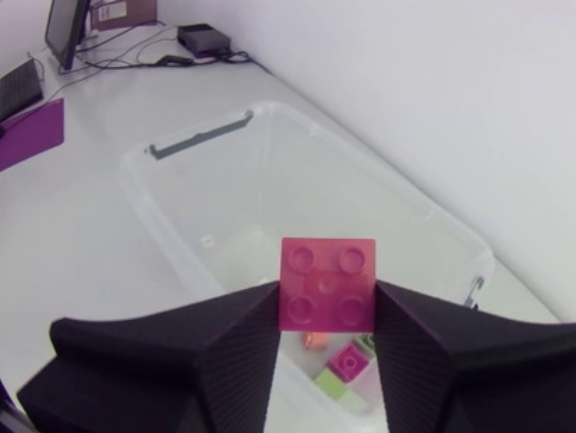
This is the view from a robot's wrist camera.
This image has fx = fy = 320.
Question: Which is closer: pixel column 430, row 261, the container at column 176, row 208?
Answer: Pixel column 430, row 261 is closer to the camera.

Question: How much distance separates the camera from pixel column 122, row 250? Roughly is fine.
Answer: Its depth is about 39 centimetres.

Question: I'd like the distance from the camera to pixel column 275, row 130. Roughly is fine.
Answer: Roughly 34 centimetres from the viewpoint.

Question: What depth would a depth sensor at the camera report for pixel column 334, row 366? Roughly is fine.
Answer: 30 centimetres or so.

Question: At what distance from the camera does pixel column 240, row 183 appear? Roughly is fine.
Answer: 37 centimetres or so.

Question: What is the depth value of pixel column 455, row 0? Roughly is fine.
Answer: Somewhere near 35 centimetres.

